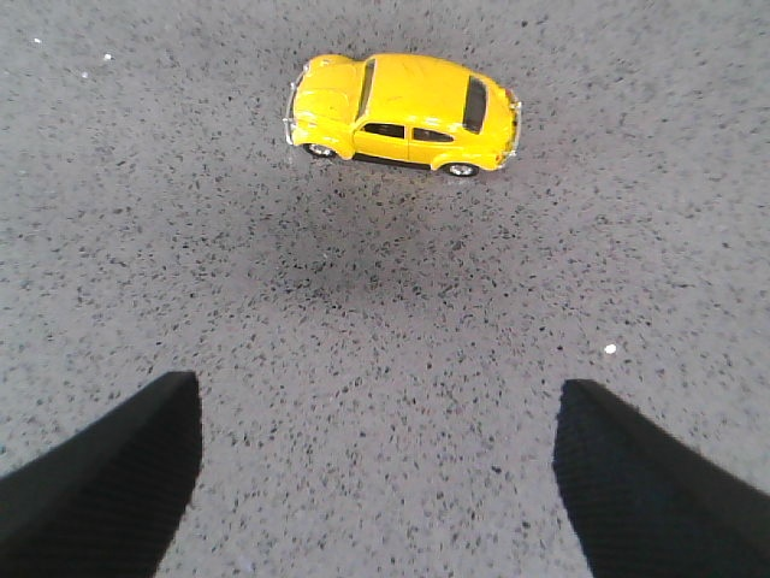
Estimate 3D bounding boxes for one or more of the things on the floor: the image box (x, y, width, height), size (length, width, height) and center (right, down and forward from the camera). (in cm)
yellow toy car: [283, 54, 238, 123], [10.8, 4.4, 3.8], [0.8, -8.1, 27.4] cm

